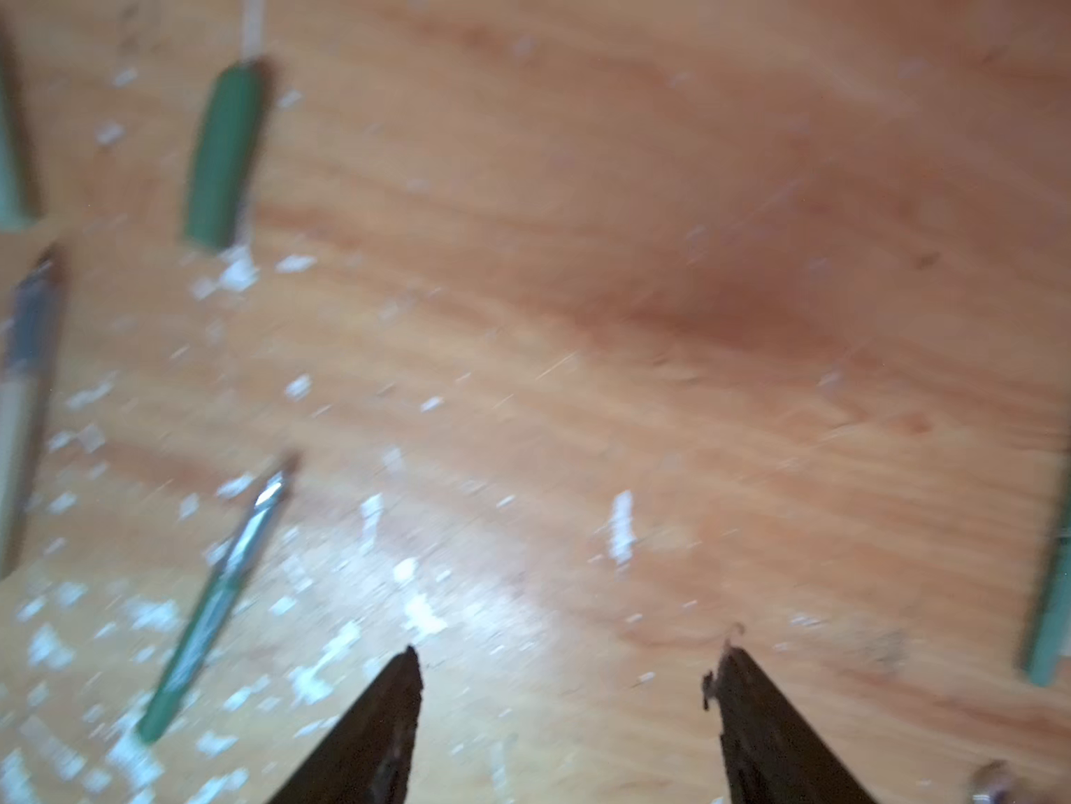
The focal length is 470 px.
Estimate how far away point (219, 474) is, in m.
0.185
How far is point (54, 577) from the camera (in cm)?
18.6
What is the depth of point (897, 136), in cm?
18.5
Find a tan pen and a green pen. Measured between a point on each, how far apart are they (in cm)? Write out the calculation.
Tan pen: at (15, 421), depth ~ 17.1 cm
Green pen: at (229, 575), depth ~ 18.8 cm
Offset across the image ~ 8.8 cm
Depth offset = 18.8 - 17.1 = 1.7 cm
Straight-line distance = sqrt(offset across the image**2 + depth offset**2) = sqrt(8.8**2 + 1.7**2) = 9.0 cm
